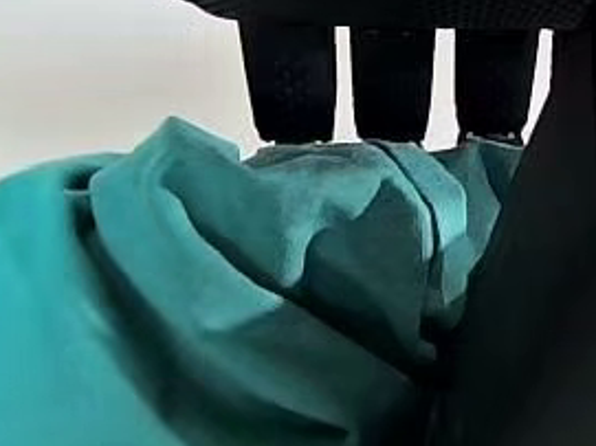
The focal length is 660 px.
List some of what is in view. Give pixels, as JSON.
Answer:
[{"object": "teal cloth", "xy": [155, 354]}]

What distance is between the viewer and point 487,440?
0.083 meters

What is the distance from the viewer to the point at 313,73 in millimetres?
139

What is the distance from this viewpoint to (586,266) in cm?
6.6

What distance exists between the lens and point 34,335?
0.101 m

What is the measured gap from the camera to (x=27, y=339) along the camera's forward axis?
0.331 feet

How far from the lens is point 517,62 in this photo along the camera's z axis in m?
0.129

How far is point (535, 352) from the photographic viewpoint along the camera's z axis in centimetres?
7.5

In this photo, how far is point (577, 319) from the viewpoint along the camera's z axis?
6.9cm
